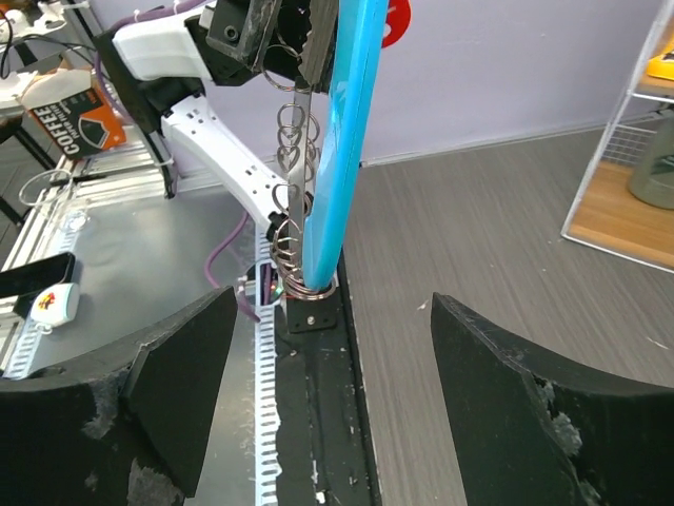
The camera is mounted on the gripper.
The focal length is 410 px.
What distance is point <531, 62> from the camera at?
Relative to the camera, point <531, 62> sits at a depth of 74.0 centimetres.
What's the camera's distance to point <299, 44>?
The picture puts point <299, 44> at a depth of 21.3 centimetres.
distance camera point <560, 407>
From the lens, point <560, 407> is about 6.4 centimetres away.
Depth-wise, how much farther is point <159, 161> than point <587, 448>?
Point <159, 161> is more remote from the camera than point <587, 448> by 71.7 centimetres.
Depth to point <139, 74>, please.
Point <139, 74> sits 46.8 centimetres from the camera.
